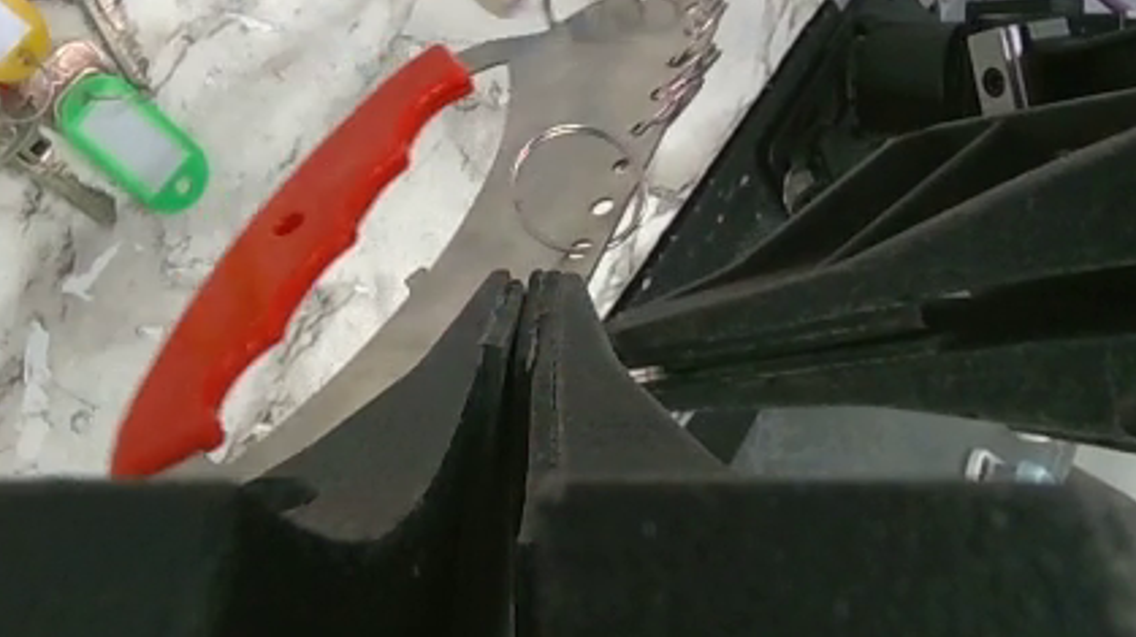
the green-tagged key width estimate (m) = 0.023
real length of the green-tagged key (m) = 0.046
